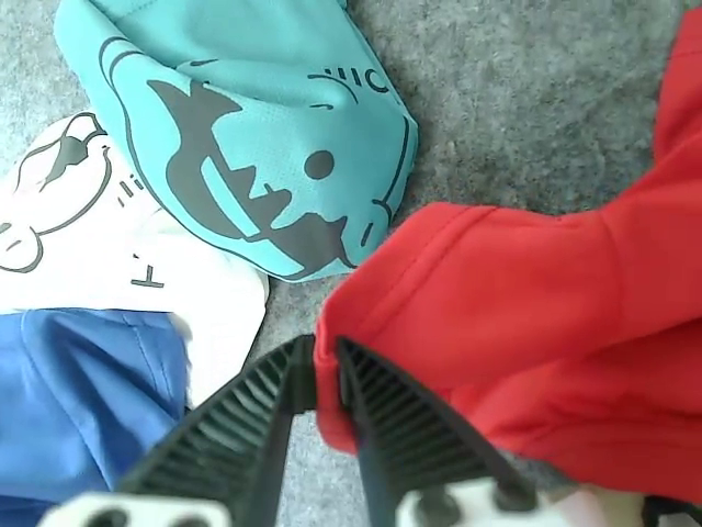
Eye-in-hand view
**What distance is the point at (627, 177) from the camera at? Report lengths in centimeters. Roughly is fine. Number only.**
19

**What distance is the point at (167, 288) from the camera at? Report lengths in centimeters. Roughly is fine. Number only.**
24

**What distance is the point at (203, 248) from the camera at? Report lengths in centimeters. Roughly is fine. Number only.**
22

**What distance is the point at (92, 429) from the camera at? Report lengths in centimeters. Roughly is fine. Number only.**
22

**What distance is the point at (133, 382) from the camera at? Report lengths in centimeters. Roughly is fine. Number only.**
24

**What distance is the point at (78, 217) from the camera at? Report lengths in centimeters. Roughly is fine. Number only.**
24

